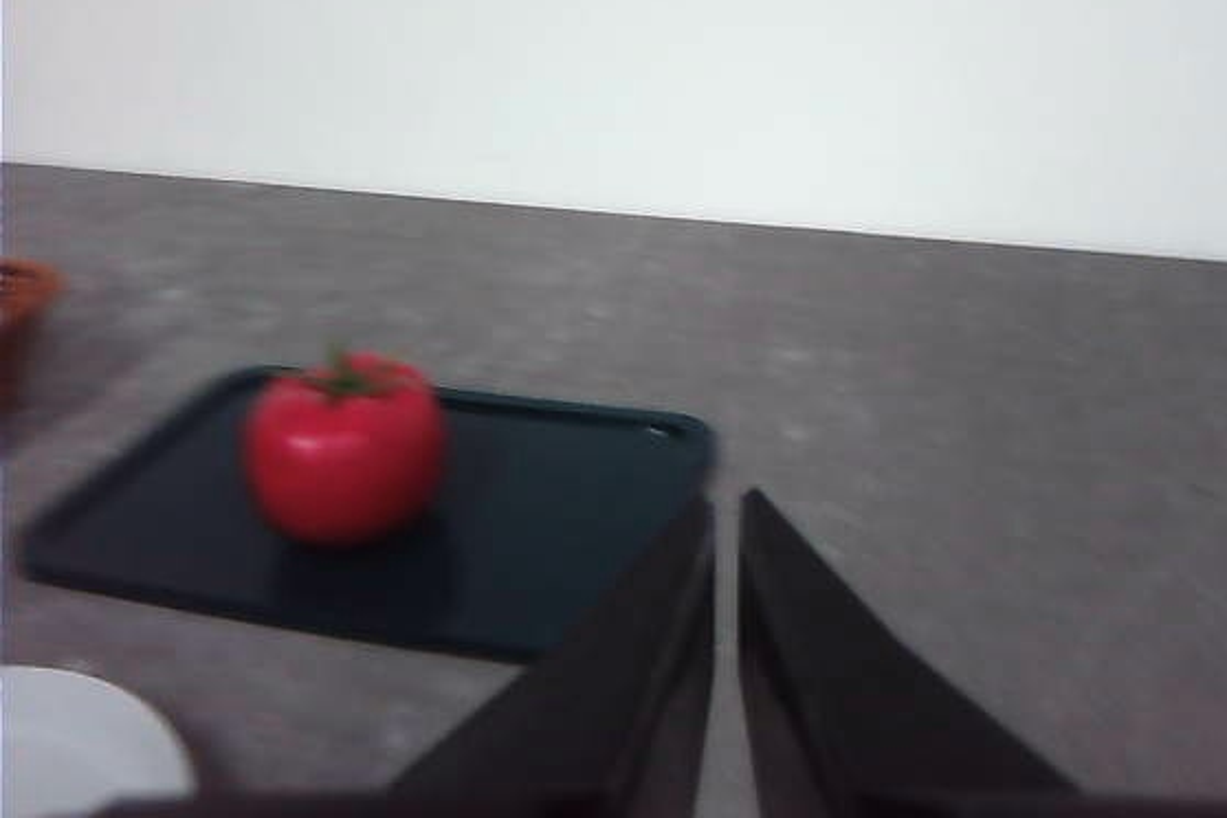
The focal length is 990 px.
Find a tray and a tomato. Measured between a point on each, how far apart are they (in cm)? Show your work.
Tray: pixel (528, 520), depth ≈ 43.0 cm
Tomato: pixel (341, 449), depth ≈ 37.8 cm
Difference in the image plane ≈ 7.2 cm
Depth difference = 43.0 - 37.8 = 5.2 cm
Distance = √(difference in the image plane² + depth difference²) = √(7.2² + 5.2²) = 8.9 cm
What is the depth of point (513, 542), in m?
0.416
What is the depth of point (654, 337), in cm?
58.9
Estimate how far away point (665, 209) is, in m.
0.767
